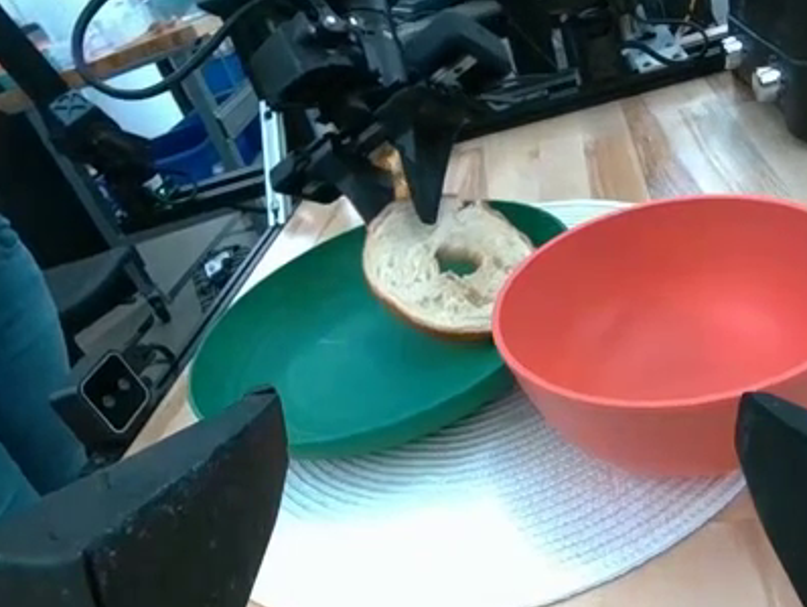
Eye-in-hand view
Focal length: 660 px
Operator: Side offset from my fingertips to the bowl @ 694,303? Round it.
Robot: 11 cm right
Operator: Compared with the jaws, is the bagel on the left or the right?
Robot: left
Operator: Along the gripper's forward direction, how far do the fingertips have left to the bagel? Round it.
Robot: 29 cm
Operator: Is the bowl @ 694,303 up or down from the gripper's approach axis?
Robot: down
